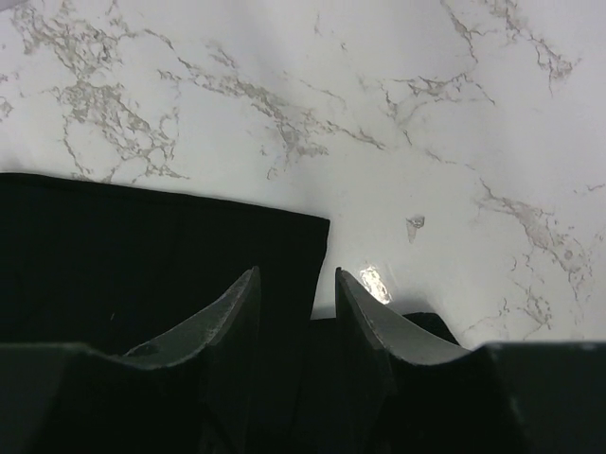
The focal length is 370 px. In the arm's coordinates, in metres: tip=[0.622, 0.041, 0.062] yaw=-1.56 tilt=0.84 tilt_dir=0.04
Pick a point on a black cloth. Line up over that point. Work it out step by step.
Black cloth: at (106, 265)
Going straight down, the gripper lands at: (299, 266)
Offset right in the picture ≈ -0.100 m
Offset up in the picture ≈ 0.000 m
Picture right, in the arm's axes = (cos(yaw), sin(yaw)) = (cos(-1.56), sin(-1.56)) = (0.011, -1.000)
Picture up, in the arm's axes = (-sin(yaw), cos(yaw)) = (1.000, 0.011)
Move = offset right · picture right + offset up · picture up = -0.100 · (0.011, -1.000) + 0.000 · (1.000, 0.011) = (-0.001, 0.100) m
Target = tip + move = (0.622, 0.041) + (-0.001, 0.100) = (0.621, 0.141) m
Length of the move = √((-0.001)² + 0.100²) = 0.100 m
Lined up to begin with (within 0.02 m)? 0.100 ≥ 0.02, so no
